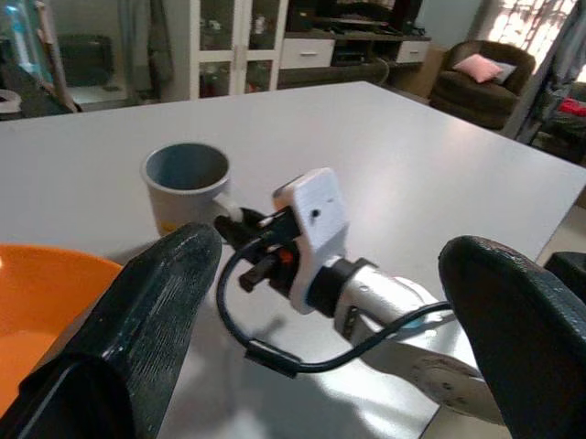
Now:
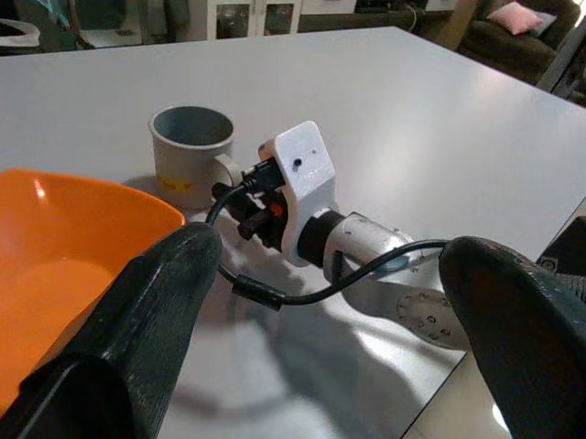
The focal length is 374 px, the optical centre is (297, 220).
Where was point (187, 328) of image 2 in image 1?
on the gripper
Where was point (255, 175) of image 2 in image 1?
moved
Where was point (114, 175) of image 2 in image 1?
[85, 239]
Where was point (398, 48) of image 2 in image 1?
[368, 101]
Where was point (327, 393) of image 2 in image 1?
out of view
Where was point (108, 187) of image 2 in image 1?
[74, 256]
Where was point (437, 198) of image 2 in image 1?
[406, 249]
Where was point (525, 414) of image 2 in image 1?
on the gripper
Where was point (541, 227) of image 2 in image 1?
hidden
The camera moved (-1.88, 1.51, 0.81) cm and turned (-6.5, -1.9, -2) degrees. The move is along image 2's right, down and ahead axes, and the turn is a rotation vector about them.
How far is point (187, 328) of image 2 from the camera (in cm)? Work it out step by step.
Same point in image 1: it moves with the camera, so can't triangulate
Estimated depth ≈ 8.3 cm
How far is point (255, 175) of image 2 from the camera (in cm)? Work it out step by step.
Same point in image 1: it moved, so can't triangulate
Estimated depth ≈ 24.5 cm
